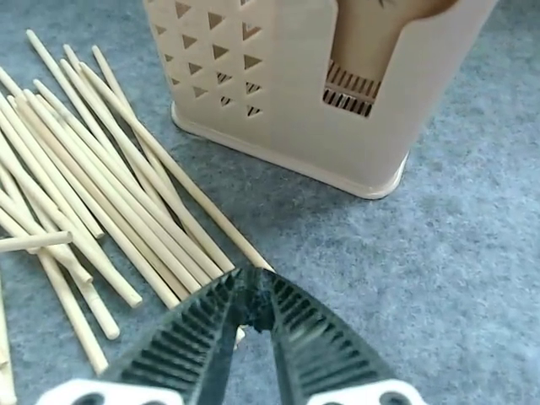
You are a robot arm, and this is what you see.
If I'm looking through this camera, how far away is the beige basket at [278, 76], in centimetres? 16.9 cm.
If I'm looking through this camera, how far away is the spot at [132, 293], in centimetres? 17.3 cm.
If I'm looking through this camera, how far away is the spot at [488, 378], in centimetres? 16.8 cm.
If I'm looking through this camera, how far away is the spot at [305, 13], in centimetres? 13.9 cm.
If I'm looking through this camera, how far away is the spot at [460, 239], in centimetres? 20.4 cm.
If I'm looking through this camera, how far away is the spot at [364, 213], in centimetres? 20.9 cm.
